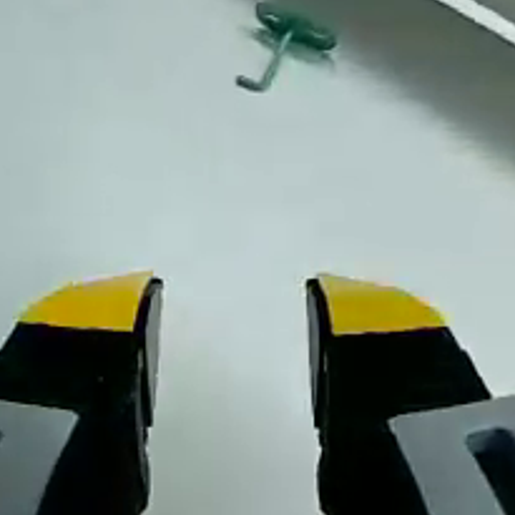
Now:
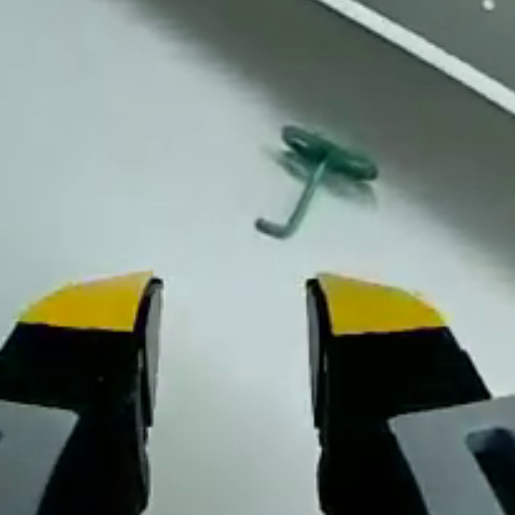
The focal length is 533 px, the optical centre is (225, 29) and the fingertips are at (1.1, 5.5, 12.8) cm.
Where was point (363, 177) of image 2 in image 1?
[323, 47]
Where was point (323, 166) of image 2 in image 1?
[289, 36]
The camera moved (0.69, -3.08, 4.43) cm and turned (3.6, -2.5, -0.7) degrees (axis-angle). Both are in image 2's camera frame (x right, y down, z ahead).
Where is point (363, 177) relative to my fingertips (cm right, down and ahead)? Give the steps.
In image 1: (323, 47)
Lens distortion: too large to triangulate
Estimated depth ≈ 21.1 cm
Right of the camera ≈ 5.8 cm
Down from the camera ≈ 6.2 cm
Offset = (right, down, depth) − fingertips = (5.8, 6.2, 21.1) − (1.1, 5.5, 12.8) = (4.7, 0.7, 8.3) cm
Between the fingers? no
